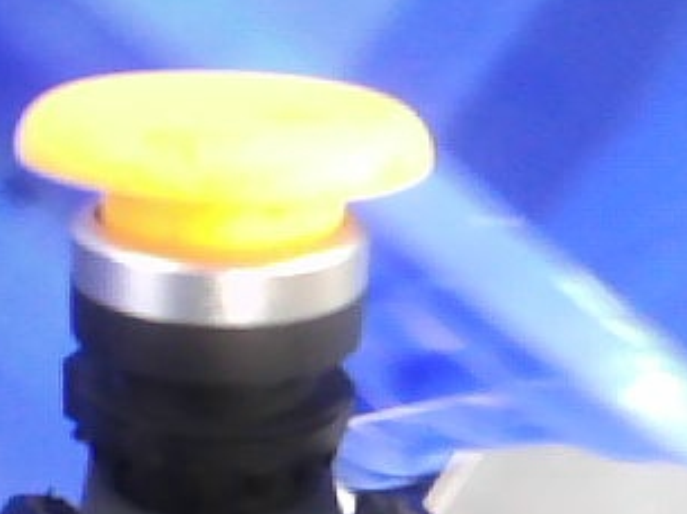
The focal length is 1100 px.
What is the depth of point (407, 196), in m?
0.167
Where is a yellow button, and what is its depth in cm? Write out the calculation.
Position in the image: (216, 167)
Edge pixels: (25, 166), (432, 166)
Apparent span = 432 - 25 = 407 px
True span ≈ 3.9 cm
Depth = focal length * true span / apparent span = 1100 * 3.9 / 407 = 10.5 cm
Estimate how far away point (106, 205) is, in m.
0.110
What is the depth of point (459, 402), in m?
0.215
